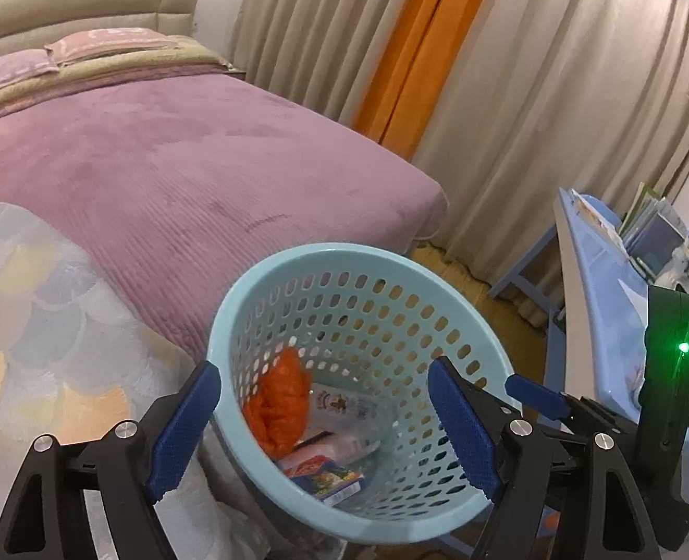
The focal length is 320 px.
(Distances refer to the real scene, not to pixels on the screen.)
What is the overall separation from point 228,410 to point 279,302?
0.140 m

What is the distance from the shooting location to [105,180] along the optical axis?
518 mm

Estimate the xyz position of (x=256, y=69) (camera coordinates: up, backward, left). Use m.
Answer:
(1.564, -1.941, 0.629)

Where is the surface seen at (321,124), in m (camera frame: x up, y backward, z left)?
(0.616, -1.167, 0.085)

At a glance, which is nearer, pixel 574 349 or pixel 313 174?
pixel 574 349

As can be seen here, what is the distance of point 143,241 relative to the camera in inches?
17.70

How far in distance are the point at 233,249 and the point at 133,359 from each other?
379 millimetres

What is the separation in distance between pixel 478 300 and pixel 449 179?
68.1 centimetres

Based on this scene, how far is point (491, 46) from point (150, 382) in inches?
70.16

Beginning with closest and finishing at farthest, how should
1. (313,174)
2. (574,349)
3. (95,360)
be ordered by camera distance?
(95,360), (574,349), (313,174)

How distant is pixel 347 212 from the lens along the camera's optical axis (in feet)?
2.379

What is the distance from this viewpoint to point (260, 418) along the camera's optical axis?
313 millimetres

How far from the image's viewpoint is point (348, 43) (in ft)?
5.053

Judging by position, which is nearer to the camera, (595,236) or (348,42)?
(595,236)

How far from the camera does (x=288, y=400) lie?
0.334 metres

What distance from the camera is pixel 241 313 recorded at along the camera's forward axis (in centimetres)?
22.4

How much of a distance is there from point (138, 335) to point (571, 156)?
5.683ft

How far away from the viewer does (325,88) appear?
5.778 ft

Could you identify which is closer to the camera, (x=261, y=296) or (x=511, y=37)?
(x=261, y=296)

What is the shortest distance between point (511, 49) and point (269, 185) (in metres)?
1.416

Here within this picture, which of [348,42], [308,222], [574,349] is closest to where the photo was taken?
[574,349]

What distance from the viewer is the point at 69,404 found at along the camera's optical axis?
11.4 centimetres

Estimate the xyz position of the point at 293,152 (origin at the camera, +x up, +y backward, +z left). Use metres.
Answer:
(0.368, -0.868, 0.143)
